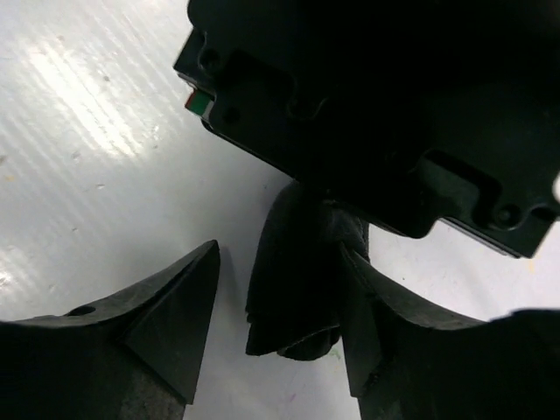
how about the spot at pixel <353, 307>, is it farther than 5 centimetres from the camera yes
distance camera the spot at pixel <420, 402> 6.0 centimetres
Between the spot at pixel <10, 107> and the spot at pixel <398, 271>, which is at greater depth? the spot at pixel <398, 271>
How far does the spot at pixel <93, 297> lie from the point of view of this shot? 13.6 centimetres
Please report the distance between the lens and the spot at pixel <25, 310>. 12.7 centimetres
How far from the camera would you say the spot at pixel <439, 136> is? 6.5 centimetres
